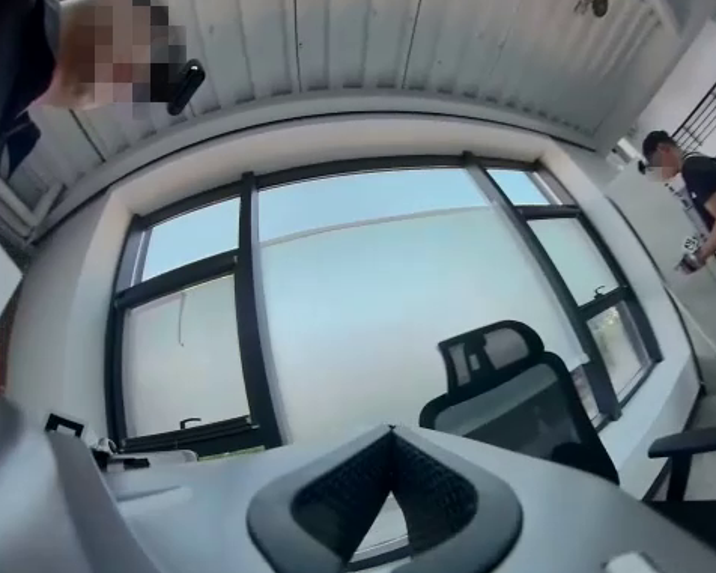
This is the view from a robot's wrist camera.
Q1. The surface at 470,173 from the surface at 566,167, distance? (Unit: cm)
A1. 100 cm

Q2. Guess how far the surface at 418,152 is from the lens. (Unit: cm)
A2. 159 cm

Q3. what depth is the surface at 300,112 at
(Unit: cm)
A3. 125 cm

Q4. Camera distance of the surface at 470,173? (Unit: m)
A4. 1.62 m

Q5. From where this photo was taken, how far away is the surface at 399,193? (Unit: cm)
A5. 149 cm

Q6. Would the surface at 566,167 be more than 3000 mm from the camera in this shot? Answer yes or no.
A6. No

